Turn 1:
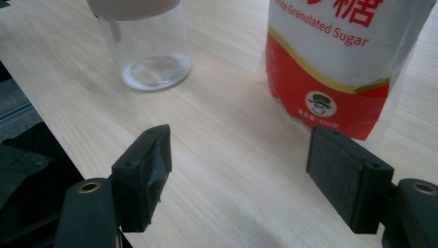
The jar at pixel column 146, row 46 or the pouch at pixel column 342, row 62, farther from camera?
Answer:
jar
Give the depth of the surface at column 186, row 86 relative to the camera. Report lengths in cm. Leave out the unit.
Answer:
24.1
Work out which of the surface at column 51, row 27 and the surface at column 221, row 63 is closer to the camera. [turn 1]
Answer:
surface at column 221, row 63
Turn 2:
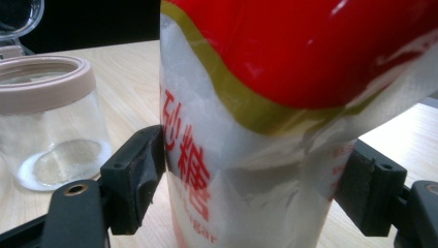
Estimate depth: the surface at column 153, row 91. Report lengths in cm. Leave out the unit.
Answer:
36.3
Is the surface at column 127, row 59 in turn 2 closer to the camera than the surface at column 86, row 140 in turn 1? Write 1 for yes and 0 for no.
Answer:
0
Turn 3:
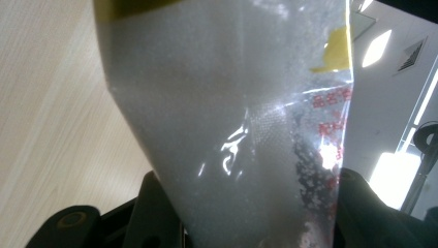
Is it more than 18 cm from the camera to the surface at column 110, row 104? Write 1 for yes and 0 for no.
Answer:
1
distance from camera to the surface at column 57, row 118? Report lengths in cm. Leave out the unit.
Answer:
21.9
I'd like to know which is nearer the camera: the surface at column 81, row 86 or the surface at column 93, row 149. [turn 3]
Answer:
surface at column 81, row 86
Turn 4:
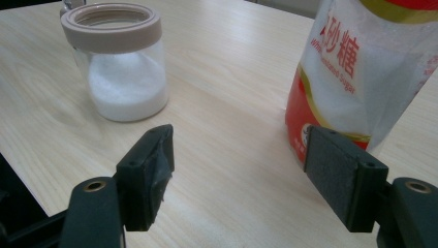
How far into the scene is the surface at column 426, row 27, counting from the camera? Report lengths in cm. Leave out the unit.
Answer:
9.8
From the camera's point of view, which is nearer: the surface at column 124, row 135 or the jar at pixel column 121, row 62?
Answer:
jar at pixel column 121, row 62
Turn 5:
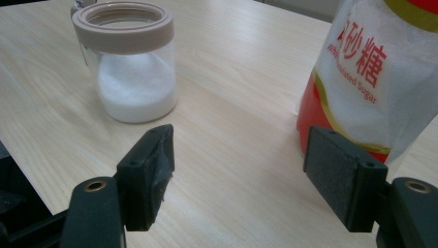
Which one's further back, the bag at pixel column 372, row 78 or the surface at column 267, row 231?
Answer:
surface at column 267, row 231
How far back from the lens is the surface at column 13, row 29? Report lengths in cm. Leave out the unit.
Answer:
36.8
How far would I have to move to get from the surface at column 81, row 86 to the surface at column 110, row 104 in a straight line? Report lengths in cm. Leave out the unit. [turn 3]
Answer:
6.3
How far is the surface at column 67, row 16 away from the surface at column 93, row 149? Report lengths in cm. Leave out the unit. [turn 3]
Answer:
17.3
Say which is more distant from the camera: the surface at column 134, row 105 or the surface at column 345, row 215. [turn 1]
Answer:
surface at column 134, row 105
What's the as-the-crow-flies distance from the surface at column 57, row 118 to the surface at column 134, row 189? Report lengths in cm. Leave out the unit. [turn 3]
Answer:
34.1
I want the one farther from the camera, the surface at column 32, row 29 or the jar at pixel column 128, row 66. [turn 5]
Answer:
surface at column 32, row 29
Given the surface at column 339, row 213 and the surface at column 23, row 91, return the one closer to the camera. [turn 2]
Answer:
surface at column 23, row 91
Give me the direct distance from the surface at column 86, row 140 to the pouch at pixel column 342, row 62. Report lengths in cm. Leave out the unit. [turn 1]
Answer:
20.7
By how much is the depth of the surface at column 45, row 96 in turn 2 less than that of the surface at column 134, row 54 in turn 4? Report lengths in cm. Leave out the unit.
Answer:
4.1
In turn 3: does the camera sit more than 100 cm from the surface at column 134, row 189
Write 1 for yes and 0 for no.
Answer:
0
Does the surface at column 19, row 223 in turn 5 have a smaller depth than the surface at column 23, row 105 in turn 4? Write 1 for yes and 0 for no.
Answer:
1
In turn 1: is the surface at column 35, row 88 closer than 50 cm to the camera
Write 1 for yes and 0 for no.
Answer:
1
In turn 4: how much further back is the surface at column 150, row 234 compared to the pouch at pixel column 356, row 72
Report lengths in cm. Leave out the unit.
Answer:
3.0
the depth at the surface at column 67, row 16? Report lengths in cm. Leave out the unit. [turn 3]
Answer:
18.5
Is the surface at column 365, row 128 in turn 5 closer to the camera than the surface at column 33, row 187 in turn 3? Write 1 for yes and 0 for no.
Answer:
1
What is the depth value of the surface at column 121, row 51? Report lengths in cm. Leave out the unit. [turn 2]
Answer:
54.5
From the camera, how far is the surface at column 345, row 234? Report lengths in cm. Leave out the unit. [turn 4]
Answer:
15.8
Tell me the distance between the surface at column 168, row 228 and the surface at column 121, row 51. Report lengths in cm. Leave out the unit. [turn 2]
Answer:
49.9
